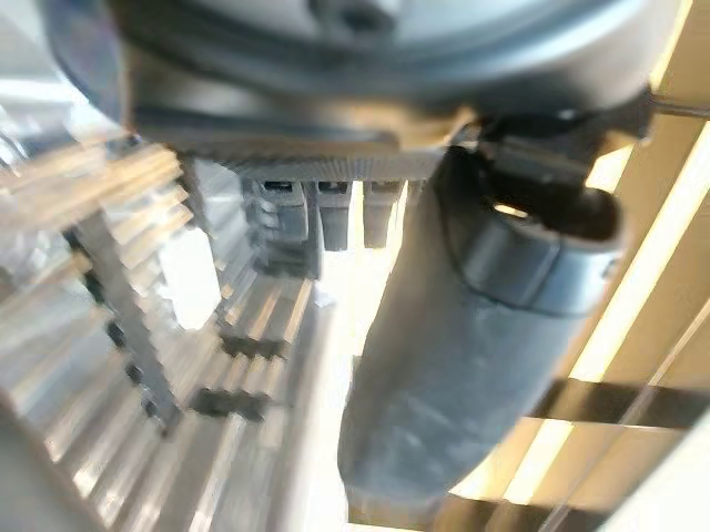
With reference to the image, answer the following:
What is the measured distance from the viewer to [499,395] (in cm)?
6.6

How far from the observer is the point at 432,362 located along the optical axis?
0.212ft

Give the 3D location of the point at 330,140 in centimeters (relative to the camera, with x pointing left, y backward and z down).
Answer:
(0.8, -6.1, -2.5)

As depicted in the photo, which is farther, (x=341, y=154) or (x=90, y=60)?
(x=341, y=154)

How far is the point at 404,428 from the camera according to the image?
0.076 meters

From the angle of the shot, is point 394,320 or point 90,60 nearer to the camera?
point 90,60

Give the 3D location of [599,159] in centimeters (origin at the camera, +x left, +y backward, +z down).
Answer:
(-3.9, -5.8, -2.1)

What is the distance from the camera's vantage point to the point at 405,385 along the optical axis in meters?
0.071

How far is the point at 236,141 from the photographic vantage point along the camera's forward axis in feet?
0.207

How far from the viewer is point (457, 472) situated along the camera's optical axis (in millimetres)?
79

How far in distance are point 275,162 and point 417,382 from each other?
6.0 centimetres

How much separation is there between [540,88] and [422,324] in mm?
41

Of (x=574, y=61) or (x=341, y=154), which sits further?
(x=341, y=154)

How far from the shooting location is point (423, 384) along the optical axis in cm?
6.8

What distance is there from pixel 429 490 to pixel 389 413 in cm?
2.5

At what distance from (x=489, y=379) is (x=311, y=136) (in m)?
0.056

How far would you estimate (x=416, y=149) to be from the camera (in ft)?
0.218

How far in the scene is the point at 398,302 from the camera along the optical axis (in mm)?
68

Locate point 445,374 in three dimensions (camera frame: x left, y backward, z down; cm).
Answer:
(-1.4, -6.5, 1.8)

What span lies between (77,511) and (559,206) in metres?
0.191
